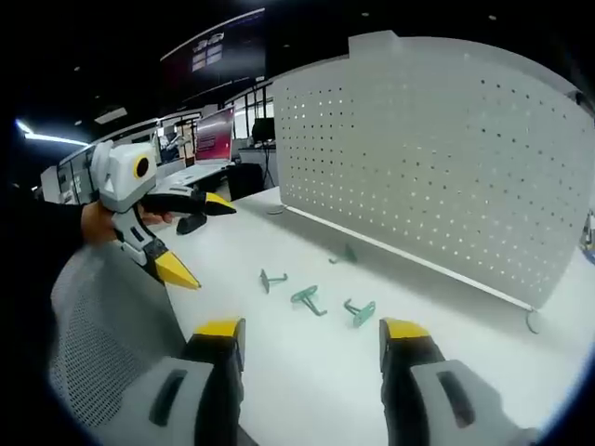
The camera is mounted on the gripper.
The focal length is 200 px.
Question: distance from camera to the spot at pixel x=308, y=335, in cm? Round it. Spell it out.
Answer: twenty-two centimetres

Question: More than 40 centimetres between the camera and the spot at pixel x=439, y=129? Yes or no?
Answer: no

Question: Does the spot at pixel x=256, y=102 or the spot at pixel x=306, y=83 sit farther from the camera?
Answer: the spot at pixel x=256, y=102

